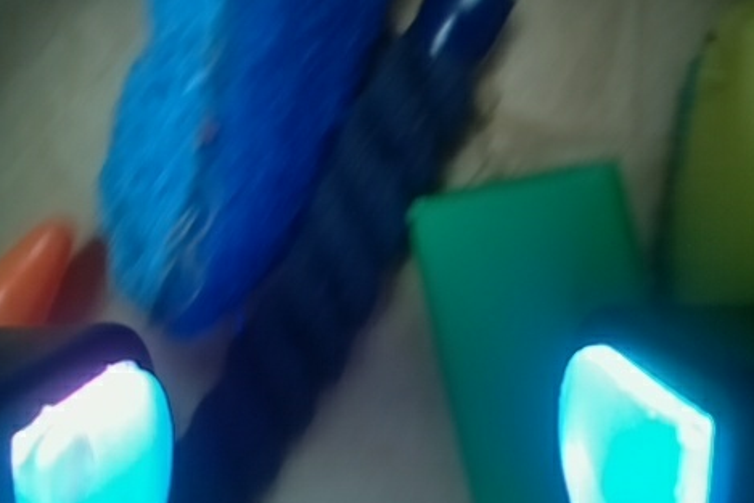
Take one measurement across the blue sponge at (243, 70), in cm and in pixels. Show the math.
Physical span ≈ 2.7 cm
Endpoints: (147, 48), (350, 95)
Span in the image = √((350 - 147)² + (95 - 48)²) = 208 px
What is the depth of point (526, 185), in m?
0.071
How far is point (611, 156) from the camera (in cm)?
8.3
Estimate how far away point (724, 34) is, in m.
0.079
